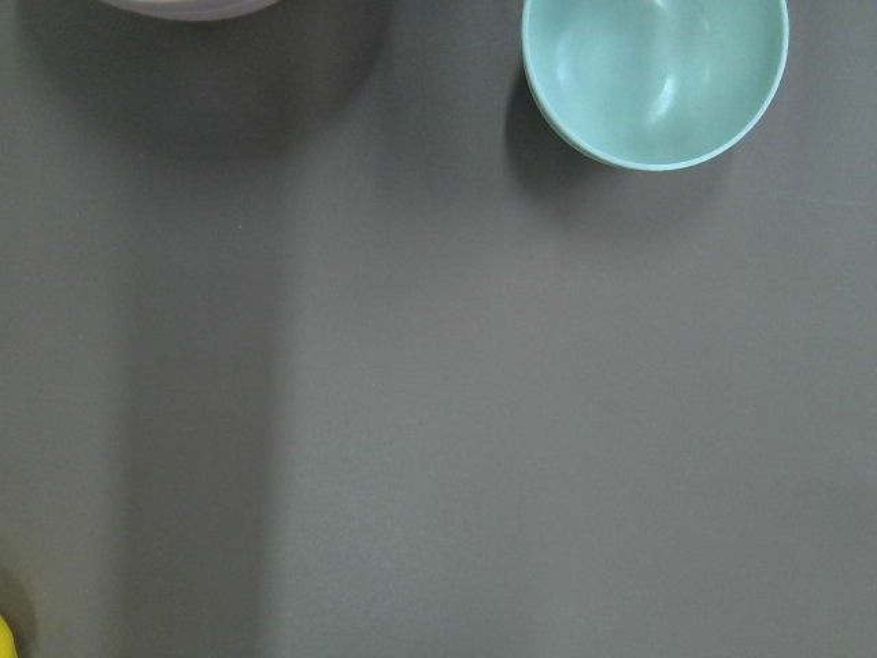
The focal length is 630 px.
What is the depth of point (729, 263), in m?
0.380
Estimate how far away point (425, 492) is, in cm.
37.8
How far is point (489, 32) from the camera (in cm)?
36.3
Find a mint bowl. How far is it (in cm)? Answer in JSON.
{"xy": [655, 78], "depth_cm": 36.3}
